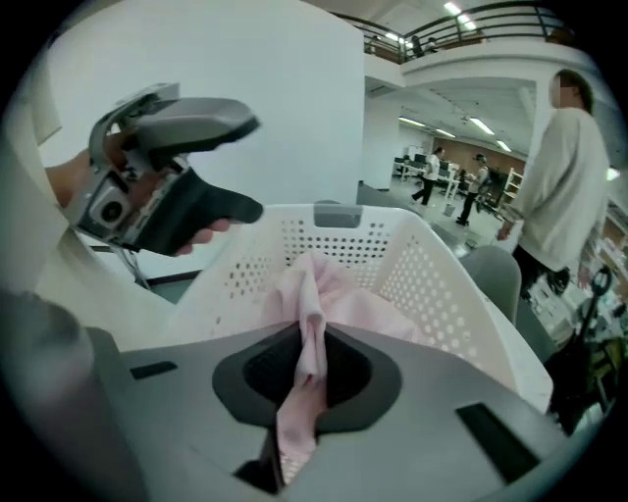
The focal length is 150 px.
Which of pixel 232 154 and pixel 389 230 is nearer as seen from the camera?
pixel 389 230

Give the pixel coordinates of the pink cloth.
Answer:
[319,294]

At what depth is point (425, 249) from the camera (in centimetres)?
18.8

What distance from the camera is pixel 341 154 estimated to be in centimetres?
103.7

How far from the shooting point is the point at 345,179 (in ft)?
3.85

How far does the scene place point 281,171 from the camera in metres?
0.97

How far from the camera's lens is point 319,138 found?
917 mm

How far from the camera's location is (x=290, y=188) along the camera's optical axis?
1.06m

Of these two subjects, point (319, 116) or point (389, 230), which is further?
point (319, 116)

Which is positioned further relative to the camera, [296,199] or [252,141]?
[296,199]

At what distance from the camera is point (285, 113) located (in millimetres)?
750

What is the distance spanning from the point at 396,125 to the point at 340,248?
5160 mm

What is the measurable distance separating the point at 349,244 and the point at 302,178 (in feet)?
3.08

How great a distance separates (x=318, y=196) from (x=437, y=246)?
110.3 cm

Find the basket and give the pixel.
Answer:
(442,284)

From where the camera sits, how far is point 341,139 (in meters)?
0.97

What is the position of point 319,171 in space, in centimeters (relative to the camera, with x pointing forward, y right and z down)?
(105.8, 3.6, -58.2)

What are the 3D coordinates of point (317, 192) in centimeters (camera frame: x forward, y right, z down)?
(115.5, 2.3, -44.0)

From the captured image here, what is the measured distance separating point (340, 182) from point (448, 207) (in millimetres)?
3886
